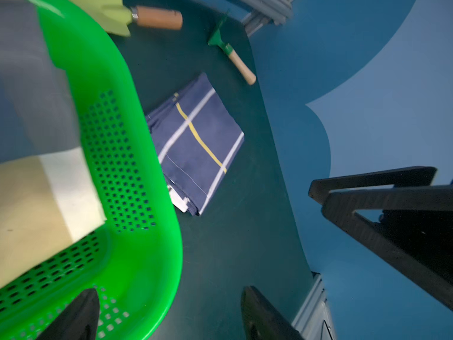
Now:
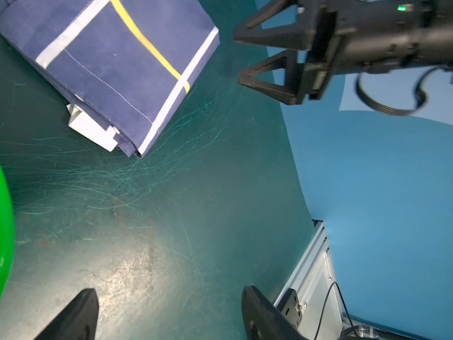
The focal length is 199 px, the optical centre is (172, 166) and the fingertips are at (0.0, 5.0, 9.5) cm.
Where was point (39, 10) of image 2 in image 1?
[158, 135]
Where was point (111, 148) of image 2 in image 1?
[184, 211]
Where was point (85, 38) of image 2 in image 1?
[175, 146]
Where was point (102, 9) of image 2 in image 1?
[184, 129]
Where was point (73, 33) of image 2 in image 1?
[170, 144]
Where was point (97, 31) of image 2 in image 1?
[181, 141]
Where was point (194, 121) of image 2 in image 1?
[228, 191]
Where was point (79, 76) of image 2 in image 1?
[172, 168]
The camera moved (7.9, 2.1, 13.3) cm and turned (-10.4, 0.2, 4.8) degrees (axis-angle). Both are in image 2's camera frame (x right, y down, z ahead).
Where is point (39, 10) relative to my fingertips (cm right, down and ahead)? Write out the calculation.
Same point in image 1: (158, 135)
Lens distortion: small
With the camera's turn undone = (158, 135) rotated by (10.4, -0.2, -4.8) degrees = (152, 98)
Parallax in x = 152 - 39 = 113 px
Pixels from centre = 152 - 172 = -20 px
Depth = (focal length * move right - pixels from centre * move ahead) / parallax = (199 * 7.9 - (-20) * 13.3) / 113 = (1572.1 - (-266)) / 113 = 1838.1 / 113 = 16.3 cm
Right of the camera ≈ -10.9 cm
Down from the camera ≈ -12.0 cm
From the fingertips = (right, down, depth) - fingertips = (-10.9, -12.0, 16.3) - (0.0, 5.0, 9.5) = (-10.9, -17.0, 6.8) cm
Between the fingers? no
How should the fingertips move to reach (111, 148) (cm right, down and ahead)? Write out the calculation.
Same point in image 1: (184, 211)
Lens distortion: small
With the camera's turn undone = (184, 211) rotated by (10.4, -0.2, -4.8) degrees = (185, 173)
Parallax in x = 185 - 111 = 74 px
Pixels from centre = 185 - 172 = 13 px
Depth = (focal length * move right - pixels from centre * move ahead) / parallax = (199 * 7.9 - 13 * 13.3) / 74 = (1572.1 - 172.9) / 74 = 1399.2 / 74 = 18.9 cm
Right of the camera ≈ -5.8 cm
Down from the camera ≈ -1.5 cm
From the fingertips = (right, down, depth) - fingertips = (-5.8, -1.5, 18.9) - (0.0, 5.0, 9.5) = (-5.8, -6.5, 9.4) cm
Between the fingers? no
